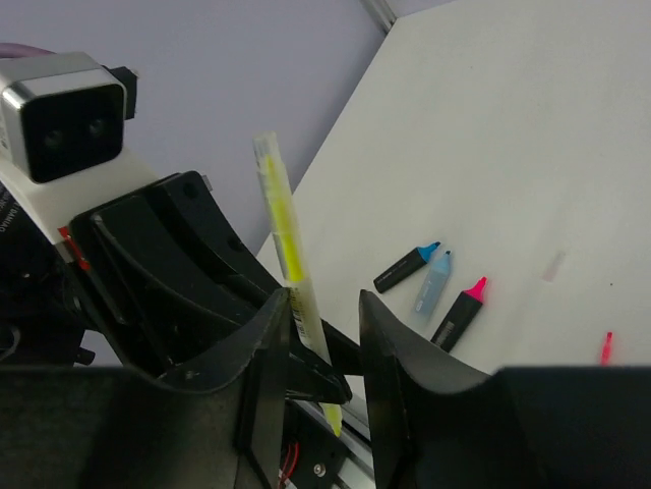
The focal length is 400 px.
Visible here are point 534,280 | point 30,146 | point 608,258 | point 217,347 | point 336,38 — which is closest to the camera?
point 217,347

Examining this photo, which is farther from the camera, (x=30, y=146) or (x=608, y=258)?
(x=608, y=258)

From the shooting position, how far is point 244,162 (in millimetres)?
742

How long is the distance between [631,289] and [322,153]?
0.565 metres

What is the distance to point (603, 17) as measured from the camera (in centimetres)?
51.4

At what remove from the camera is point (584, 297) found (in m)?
0.367

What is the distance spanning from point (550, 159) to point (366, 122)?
36.2 centimetres

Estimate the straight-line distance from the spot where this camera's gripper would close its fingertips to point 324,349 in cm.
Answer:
2.6

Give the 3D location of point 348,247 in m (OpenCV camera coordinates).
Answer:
(0.028, -0.003, 0.606)

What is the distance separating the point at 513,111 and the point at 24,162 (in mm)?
546

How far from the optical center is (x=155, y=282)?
158 mm

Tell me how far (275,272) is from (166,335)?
523 mm

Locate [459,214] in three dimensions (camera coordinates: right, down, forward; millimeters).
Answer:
(164, -44, 503)

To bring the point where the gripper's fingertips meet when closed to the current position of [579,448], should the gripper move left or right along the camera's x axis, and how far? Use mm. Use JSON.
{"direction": "right", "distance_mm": 21}

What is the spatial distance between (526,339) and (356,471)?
0.223 meters

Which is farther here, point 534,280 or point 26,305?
point 534,280

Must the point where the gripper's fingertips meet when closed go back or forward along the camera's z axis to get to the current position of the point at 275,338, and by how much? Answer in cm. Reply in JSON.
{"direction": "back", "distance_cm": 5.2}

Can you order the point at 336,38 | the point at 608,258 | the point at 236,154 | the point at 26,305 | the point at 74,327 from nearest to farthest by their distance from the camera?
the point at 26,305 → the point at 74,327 → the point at 608,258 → the point at 236,154 → the point at 336,38

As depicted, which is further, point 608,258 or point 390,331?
point 608,258

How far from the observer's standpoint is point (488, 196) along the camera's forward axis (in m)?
0.488

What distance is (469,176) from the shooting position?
523 millimetres

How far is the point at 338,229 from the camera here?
25.24 inches

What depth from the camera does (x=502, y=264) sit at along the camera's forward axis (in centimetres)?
43.4

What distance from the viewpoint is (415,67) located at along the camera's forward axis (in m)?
0.727

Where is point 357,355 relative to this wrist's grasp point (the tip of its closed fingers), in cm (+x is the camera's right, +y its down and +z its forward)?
(1.4, 2.6, 2.1)

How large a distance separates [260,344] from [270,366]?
0.041ft

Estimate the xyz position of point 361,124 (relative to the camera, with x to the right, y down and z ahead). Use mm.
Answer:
(60, -233, 748)
